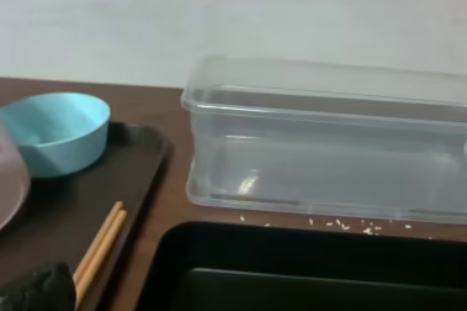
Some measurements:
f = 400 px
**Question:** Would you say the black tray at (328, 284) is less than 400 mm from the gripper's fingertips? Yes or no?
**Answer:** Yes.

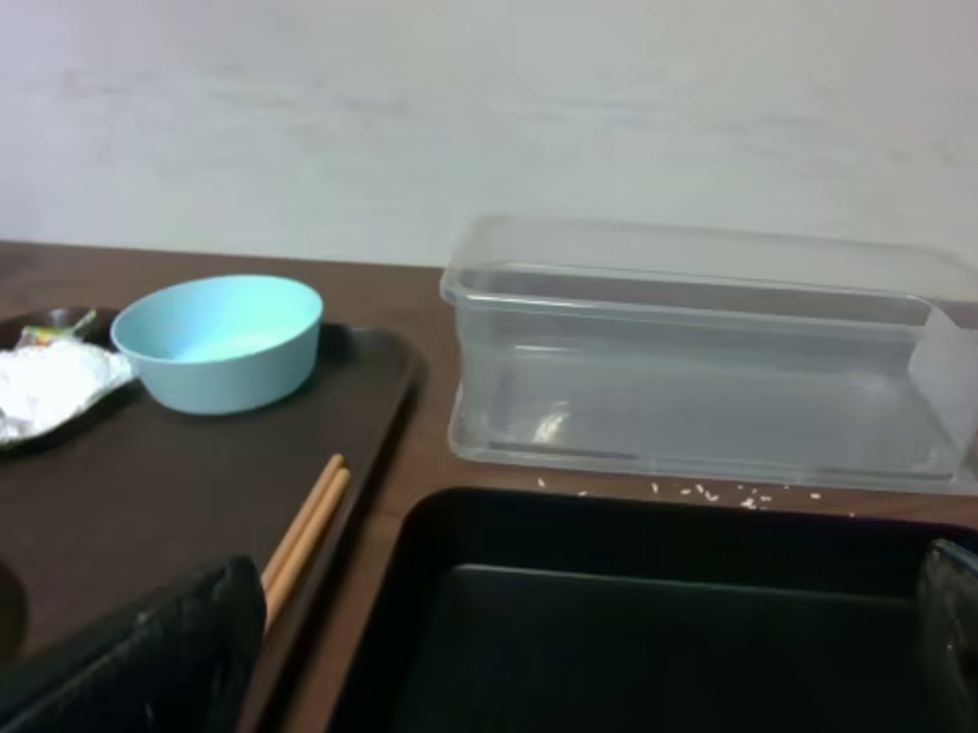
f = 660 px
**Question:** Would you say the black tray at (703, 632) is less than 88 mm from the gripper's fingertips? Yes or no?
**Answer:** No.

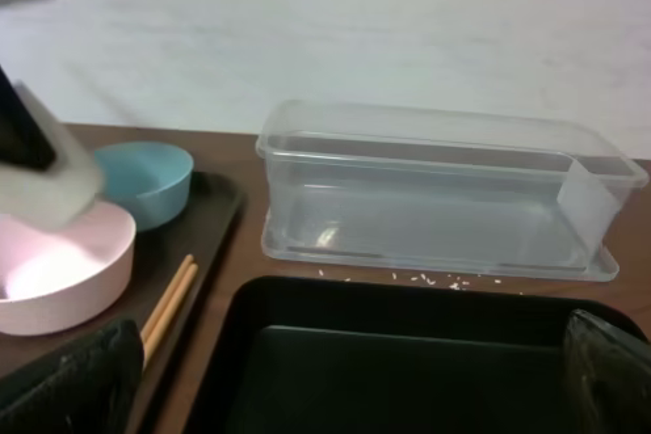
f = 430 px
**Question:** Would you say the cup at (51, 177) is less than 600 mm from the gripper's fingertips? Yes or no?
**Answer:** Yes.

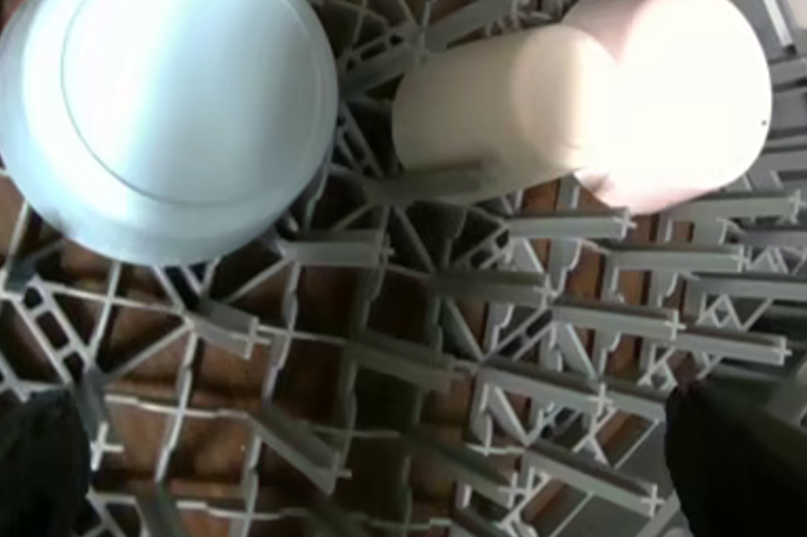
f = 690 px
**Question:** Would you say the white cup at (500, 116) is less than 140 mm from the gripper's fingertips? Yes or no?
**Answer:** No.

